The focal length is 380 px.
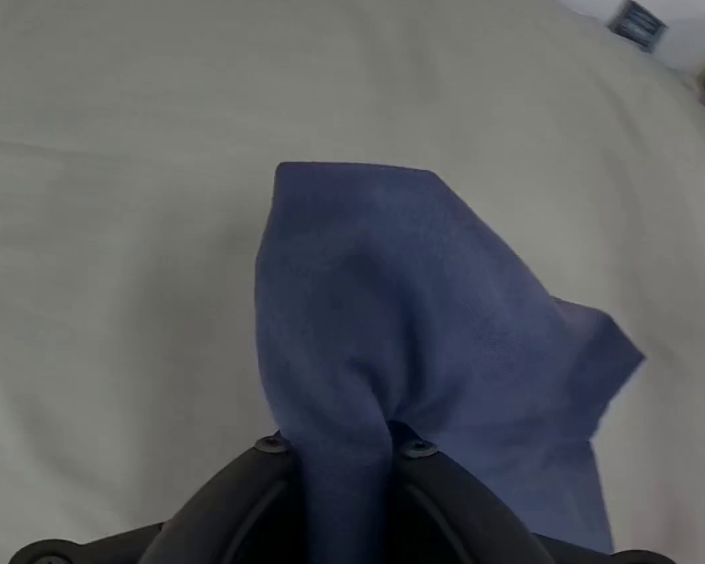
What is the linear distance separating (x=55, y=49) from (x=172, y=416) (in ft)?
1.043

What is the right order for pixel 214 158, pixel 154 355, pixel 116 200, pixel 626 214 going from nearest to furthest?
pixel 154 355, pixel 116 200, pixel 214 158, pixel 626 214

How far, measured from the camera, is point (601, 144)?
1.111ft

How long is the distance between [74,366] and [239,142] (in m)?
0.163

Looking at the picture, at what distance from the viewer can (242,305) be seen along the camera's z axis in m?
0.186

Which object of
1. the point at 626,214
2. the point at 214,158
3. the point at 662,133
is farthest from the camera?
the point at 662,133

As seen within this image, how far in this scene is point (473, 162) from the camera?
26.2 centimetres

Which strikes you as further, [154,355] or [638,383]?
[638,383]

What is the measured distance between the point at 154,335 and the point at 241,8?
12.06 inches

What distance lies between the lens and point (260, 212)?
208 millimetres

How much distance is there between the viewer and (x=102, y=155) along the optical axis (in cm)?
19.6

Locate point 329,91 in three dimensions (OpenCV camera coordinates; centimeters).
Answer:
(-1.7, -14.2, 25.9)

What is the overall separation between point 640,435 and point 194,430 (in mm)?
289

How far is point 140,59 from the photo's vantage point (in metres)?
0.233

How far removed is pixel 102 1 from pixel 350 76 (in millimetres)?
278

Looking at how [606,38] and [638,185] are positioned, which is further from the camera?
[606,38]

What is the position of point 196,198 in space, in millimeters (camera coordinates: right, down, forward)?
(-89, -47, 202)

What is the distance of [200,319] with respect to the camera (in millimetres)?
178

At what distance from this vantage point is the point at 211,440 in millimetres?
158

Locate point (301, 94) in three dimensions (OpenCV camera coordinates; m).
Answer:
(-0.038, -0.136, 0.251)

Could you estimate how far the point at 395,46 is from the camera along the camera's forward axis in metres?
0.306

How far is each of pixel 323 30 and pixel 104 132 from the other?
0.210 m

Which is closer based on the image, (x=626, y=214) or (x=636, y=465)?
(x=636, y=465)
